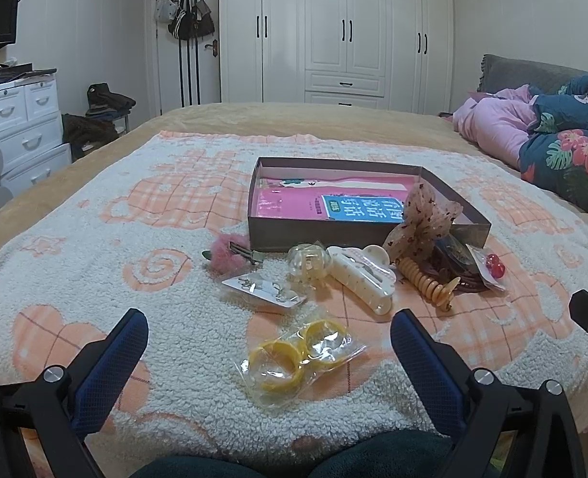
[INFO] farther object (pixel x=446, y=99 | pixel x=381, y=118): pixel x=446, y=99
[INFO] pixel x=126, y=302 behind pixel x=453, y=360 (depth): 0.5 ft
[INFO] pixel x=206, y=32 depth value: 8.4 ft
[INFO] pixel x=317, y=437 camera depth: 0.5 ft
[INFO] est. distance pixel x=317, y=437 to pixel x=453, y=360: 0.4 ft
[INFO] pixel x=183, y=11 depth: 7.9 ft
